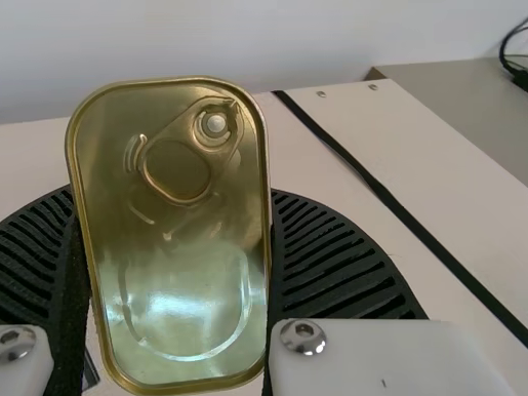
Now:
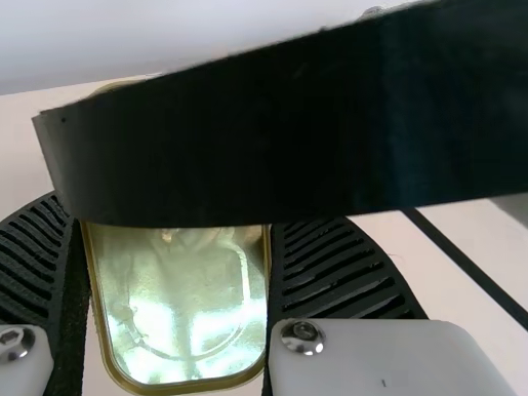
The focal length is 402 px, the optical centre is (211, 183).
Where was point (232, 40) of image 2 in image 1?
[262, 70]
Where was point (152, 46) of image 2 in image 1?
[184, 74]
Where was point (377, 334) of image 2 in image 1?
on the gripper
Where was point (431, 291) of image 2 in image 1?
hidden
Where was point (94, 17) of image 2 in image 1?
[130, 45]
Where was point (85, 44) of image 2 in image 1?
[119, 70]
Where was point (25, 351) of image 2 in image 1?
on the gripper
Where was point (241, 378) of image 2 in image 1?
on the gripper
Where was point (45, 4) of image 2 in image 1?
[83, 31]
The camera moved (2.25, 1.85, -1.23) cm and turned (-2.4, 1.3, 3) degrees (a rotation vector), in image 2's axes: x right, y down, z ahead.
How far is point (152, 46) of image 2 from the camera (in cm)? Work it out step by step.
Match in image 1: (184, 74)
Lens distortion: small
With the camera's turn undone = (184, 74) rotated by (2.4, -1.3, -3) degrees = (168, 57)
Parallax in x = 168 - 152 = 16 px
Pixels from centre = 168 - 211 = -43 px
Depth = (focal length · move right - pixels from centre · move ahead) / parallax = (402 · 2.25 - (-43) · (-1.23)) / 16 = (904.5 - 52.89) / 16 = 851.61 / 16 = 53.2 cm
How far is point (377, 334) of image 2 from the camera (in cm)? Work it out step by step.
Match in image 1: it moves with the camera, so can't triangulate
Depth by eye ≈ 6.7 cm
